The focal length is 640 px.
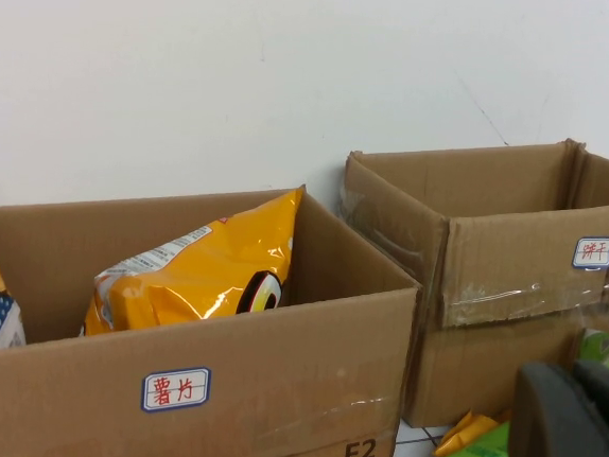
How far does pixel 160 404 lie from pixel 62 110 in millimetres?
263

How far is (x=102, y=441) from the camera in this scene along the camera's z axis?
14.00 inches

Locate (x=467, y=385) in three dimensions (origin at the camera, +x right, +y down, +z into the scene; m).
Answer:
(0.134, 0.129, 0.524)

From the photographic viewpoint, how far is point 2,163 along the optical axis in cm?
50.6

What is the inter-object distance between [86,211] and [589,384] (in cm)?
45.5

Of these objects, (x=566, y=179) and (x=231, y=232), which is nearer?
(x=231, y=232)

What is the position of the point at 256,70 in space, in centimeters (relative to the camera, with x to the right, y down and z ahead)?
(-4.1, -13.4, 55.0)

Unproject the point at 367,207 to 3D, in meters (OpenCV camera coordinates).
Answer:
(0.054, -0.018, 0.548)

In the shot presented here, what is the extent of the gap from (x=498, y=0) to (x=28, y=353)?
512mm

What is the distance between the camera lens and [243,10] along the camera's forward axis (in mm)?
529

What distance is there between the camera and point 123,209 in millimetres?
513

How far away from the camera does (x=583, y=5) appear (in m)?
0.646

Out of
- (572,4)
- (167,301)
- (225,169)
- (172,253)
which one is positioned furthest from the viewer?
(572,4)

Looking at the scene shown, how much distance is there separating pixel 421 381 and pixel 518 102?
0.321 meters

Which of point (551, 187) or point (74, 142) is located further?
point (551, 187)

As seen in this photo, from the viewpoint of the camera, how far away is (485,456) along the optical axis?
452mm

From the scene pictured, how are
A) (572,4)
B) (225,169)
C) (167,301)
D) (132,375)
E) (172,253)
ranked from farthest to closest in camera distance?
(572,4) > (225,169) > (172,253) > (167,301) > (132,375)

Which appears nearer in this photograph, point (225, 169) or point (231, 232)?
point (231, 232)

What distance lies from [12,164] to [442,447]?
396 millimetres

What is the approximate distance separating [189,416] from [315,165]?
0.968 ft

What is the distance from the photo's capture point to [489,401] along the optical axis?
0.541 metres

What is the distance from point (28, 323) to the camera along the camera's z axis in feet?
1.669

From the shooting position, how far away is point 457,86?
0.628 meters
